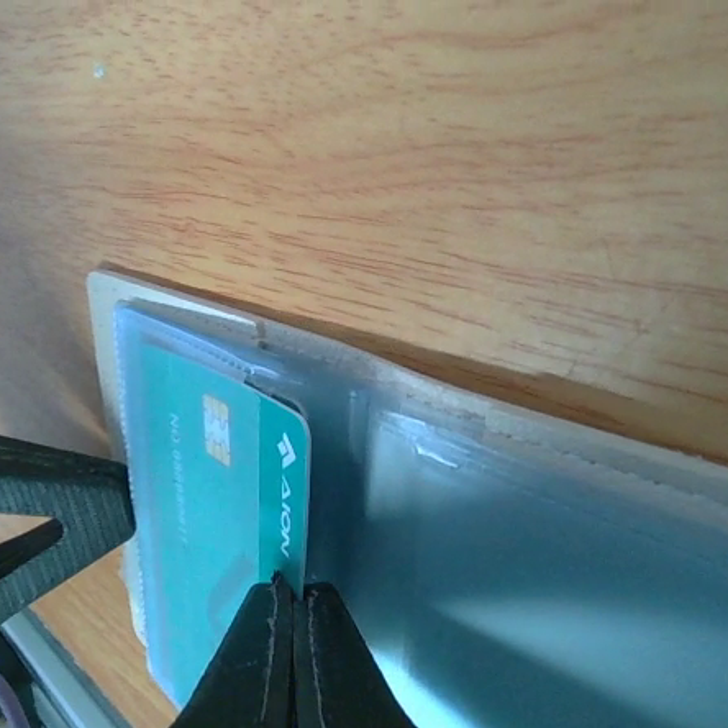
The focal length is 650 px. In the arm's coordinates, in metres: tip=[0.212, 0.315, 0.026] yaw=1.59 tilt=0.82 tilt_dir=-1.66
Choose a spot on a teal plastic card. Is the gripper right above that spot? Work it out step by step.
Teal plastic card: at (222, 500)
Going straight down, the gripper lands at: (353, 578)
Gap right in the picture: about -0.022 m
Gap up in the picture: about 0.008 m
Picture right, in the arm's axes = (cos(yaw), sin(yaw)) = (cos(1.59), sin(1.59)) = (-0.019, 1.000)
Picture up, in the arm's axes = (-sin(yaw), cos(yaw)) = (-1.000, -0.019)
Move = gap right * picture right + gap up * picture up = -0.022 * (-0.019, 1.000) + 0.008 * (-1.000, -0.019) = (-0.008, -0.022) m
Goal = tip + move = (0.212, 0.315) + (-0.008, -0.022) = (0.204, 0.293) m
Distance to move = sqrt((-0.008)^2 + (-0.022)^2) = 0.023 m
Lined up (within 0.02 m)? 0.023 >= 0.02, so no
